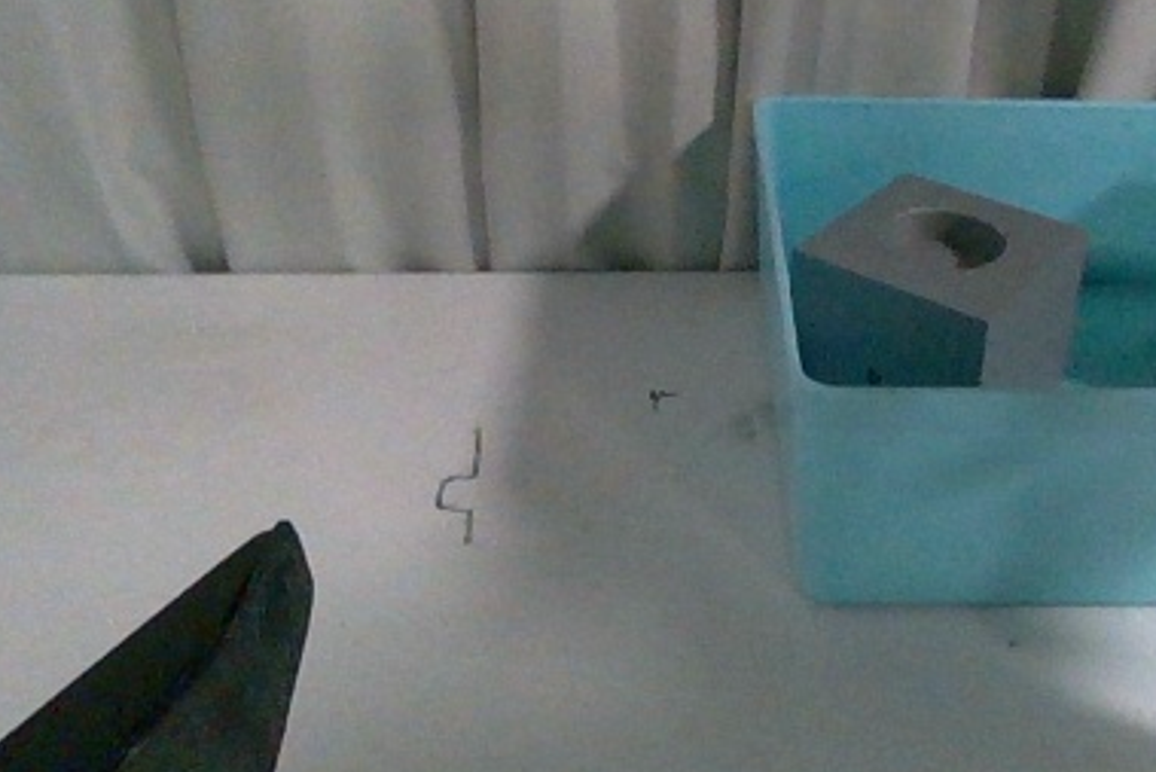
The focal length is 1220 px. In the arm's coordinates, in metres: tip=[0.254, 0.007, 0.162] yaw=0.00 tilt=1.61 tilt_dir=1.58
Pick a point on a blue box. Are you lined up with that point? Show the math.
Blue box: at (1127, 486)
Going straight down, the gripper lands: below the image
Gap right in the image ~ 0.149 m
Gap up in the image ~ 0.248 m
Image right, in the arm's axes = (cos(yaw), sin(yaw)) = (cos(0.00), sin(0.00)) = (1.000, 0.000)
Image up, in the arm's axes = (-sin(yaw), cos(yaw)) = (0.000, 1.000)
Move = gap right * image right + gap up * image up = 0.149 * (1.000, 0.000) + 0.248 * (0.000, 1.000) = (0.149, 0.248) m
Goal = tip + move = (0.254, 0.007) + (0.149, 0.248) = (0.403, 0.255) m
Distance to move = sqrt(0.149**2 + 0.248**2) = 0.289 m
Lined up (within 0.02 m)? 0.289 >= 0.02, so no
